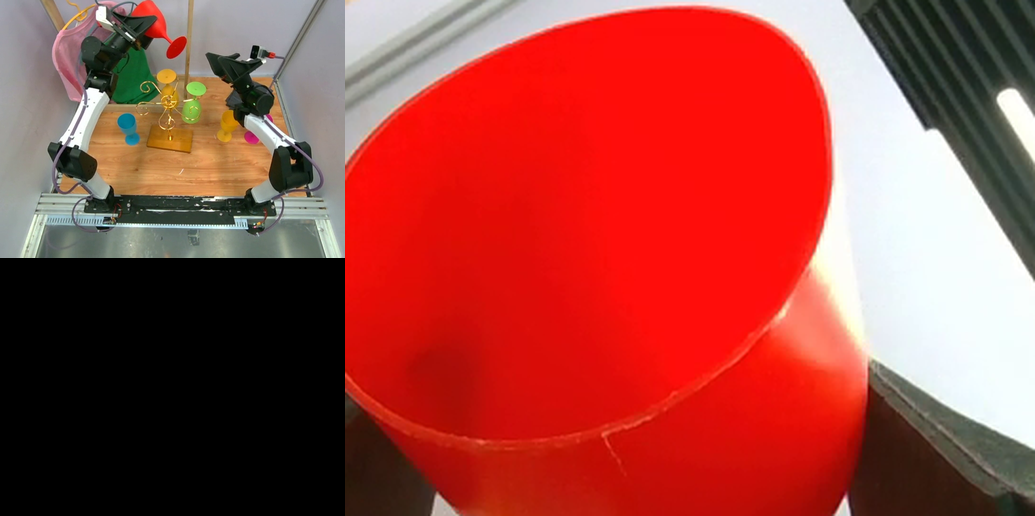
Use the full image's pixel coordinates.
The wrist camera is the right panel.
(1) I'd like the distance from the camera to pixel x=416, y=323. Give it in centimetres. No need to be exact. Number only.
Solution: 13
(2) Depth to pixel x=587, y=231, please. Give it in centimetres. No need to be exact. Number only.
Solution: 15
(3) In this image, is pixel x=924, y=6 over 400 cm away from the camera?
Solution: No
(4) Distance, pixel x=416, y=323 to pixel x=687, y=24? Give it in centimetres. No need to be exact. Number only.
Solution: 7
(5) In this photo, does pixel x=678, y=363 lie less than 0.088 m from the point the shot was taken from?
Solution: No
